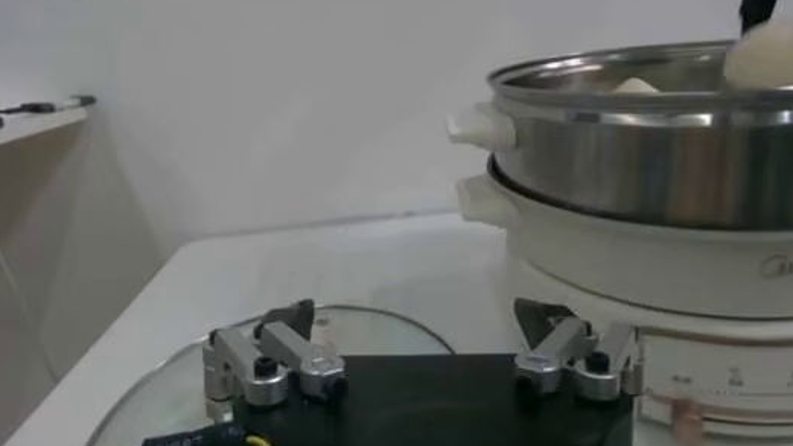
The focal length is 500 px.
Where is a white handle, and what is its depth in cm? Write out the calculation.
Position in the image: (478, 127)
Endpoints: (446, 126), (513, 126)
Apparent size = 513 − 446 = 67 px
Physical size ≈ 4.7 cm
Depth = focal length × physical size / apparent size = 500 × 4.7 / 67 = 35.1 cm
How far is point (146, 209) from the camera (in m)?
0.719
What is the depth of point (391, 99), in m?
0.675
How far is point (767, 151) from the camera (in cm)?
24.0
